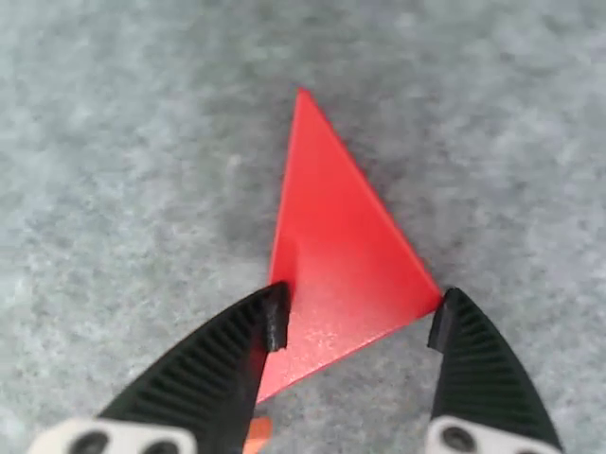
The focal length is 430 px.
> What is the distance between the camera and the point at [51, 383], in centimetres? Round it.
roughly 13 cm
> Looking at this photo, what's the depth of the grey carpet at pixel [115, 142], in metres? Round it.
roughly 0.10 m
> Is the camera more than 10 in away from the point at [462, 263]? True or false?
false
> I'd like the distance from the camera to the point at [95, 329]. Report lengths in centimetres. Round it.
roughly 12 cm
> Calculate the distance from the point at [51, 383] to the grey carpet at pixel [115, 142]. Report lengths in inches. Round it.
roughly 3 in
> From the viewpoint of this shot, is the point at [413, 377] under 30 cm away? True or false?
true
